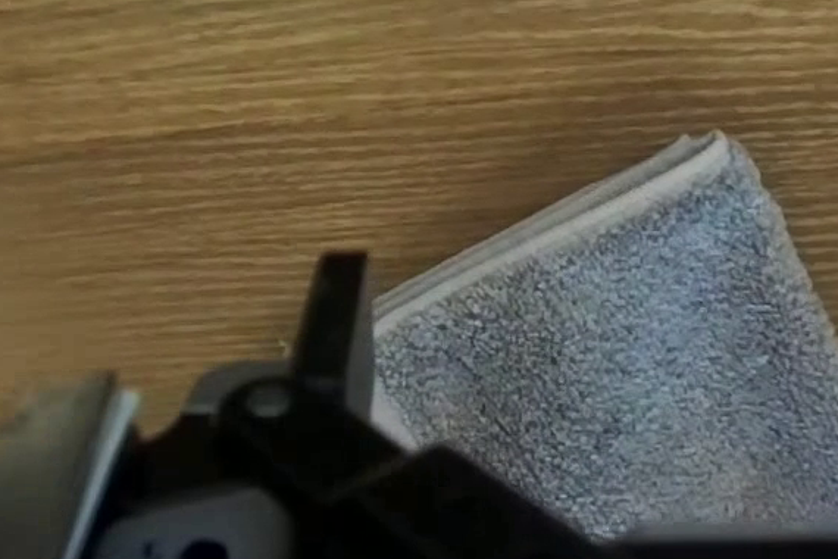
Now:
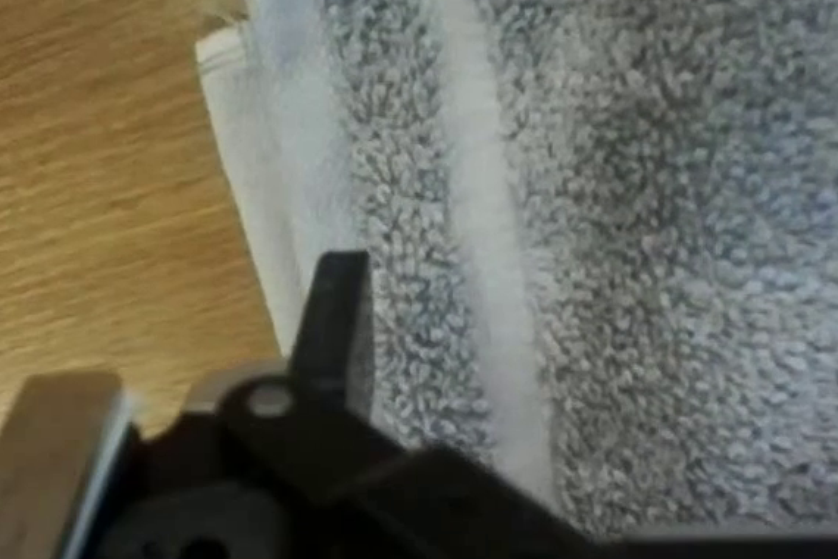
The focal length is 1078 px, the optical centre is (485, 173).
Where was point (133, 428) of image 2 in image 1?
on the gripper
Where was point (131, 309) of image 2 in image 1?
out of view
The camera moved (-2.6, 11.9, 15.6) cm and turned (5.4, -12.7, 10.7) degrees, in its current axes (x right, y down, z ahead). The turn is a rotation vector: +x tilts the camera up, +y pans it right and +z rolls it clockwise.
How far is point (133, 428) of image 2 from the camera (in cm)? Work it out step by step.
In image 1: it moves with the camera, so can't triangulate
Depth by eye ≈ 11.1 cm
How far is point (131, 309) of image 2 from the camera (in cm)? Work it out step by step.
In image 1: out of view, so can't triangulate
Depth by eye ≈ 22.8 cm
